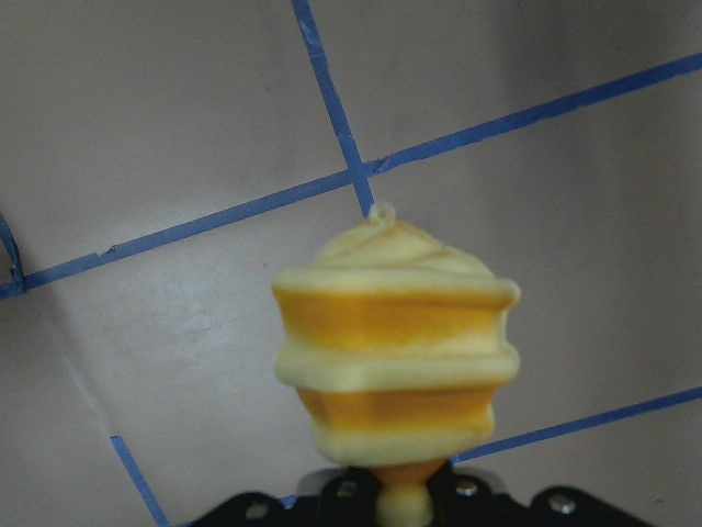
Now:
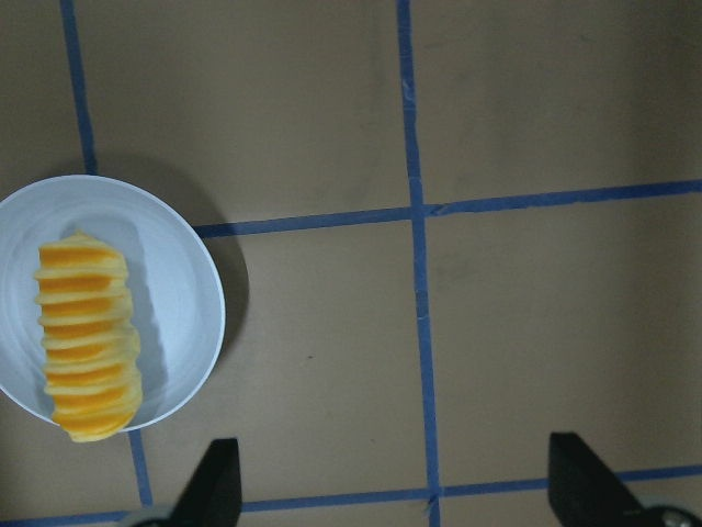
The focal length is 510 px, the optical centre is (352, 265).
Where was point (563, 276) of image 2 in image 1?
[539, 207]
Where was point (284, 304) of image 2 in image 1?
[238, 305]
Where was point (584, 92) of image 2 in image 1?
out of view
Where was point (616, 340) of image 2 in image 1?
[614, 265]
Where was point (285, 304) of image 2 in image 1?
[240, 305]
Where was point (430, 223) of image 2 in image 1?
[375, 183]
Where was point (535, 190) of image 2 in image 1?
[488, 116]
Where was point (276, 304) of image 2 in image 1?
[230, 307]
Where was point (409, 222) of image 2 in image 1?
[351, 187]
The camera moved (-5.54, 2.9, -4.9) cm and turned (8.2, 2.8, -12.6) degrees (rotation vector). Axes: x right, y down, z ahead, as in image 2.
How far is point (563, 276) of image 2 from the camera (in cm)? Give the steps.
Same point in image 1: (539, 207)
Lens distortion: small
With the camera's turn undone = (539, 207) rotated by (-8.2, -2.8, 12.6) degrees = (511, 319)
Disparity in x = 511 - 563 = -52 px
Pixels from centre = 511 - 352 = 159 px
Depth = (focal length * move right - pixels from centre * move ahead) / disparity = (510 * (-5.54) - 159 * (-4.9)) / (-52) = (-2825.4 - (-779.1)) / (-52) = -2046.3 / (-52) = 39.4 cm
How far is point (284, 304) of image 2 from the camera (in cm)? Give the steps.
Same point in image 1: (238, 305)
Lens distortion: small
With the camera's turn undone = (238, 305) rotated by (-8.2, -2.8, 12.6) degrees = (195, 350)
Disparity in x = 195 - 284 = -89 px
Pixels from centre = 195 - 352 = -157 px
Depth = (focal length * move right - pixels from centre * move ahead) / disparity = (510 * (-5.54) - (-157) * (-4.9)) / (-89) = (-2825.4 - 769.3) / (-89) = -3594.7 / (-89) = 40.4 cm
